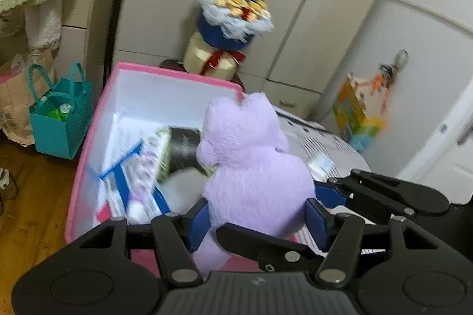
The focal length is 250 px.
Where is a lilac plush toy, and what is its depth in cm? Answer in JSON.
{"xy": [260, 186], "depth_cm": 14.5}
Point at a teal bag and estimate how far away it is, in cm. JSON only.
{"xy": [56, 137], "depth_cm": 69.4}
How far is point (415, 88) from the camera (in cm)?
79.5
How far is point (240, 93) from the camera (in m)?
0.41
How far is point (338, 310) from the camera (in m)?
0.04
